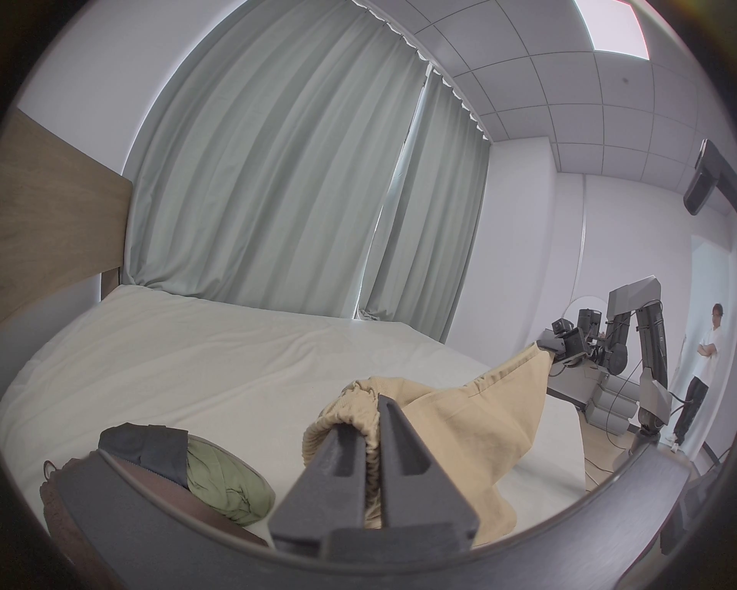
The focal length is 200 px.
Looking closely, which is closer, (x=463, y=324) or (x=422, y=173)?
(x=422, y=173)

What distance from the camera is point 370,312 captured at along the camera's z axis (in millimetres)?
1575

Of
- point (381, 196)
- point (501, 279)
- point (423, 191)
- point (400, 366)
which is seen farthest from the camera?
point (501, 279)

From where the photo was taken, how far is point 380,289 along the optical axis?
1553 mm

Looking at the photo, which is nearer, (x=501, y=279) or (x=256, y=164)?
(x=256, y=164)

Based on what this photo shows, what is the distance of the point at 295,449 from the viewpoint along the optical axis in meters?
0.288

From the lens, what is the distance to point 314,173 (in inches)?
40.54

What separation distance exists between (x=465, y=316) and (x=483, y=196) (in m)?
1.506

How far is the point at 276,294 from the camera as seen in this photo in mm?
1111

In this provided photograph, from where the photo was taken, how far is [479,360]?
1990 millimetres

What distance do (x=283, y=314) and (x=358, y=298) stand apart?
1.913 ft

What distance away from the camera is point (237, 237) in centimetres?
89.8

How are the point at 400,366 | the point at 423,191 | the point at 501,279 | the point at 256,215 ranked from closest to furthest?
1. the point at 400,366
2. the point at 256,215
3. the point at 423,191
4. the point at 501,279

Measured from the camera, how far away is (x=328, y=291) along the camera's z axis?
1313mm

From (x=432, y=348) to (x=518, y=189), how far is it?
85.14 inches

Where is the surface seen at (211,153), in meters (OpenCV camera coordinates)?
(-0.760, -0.685, 0.678)

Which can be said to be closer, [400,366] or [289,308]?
[400,366]

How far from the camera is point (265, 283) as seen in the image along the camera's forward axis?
1058mm

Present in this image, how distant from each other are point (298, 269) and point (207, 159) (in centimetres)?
77.4

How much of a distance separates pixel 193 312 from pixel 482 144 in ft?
10.516

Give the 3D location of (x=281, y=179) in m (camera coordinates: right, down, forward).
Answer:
(-0.476, -0.634, 0.943)

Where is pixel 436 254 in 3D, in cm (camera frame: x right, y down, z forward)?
(66.5, -39.4, 185.6)

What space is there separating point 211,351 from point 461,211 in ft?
7.441
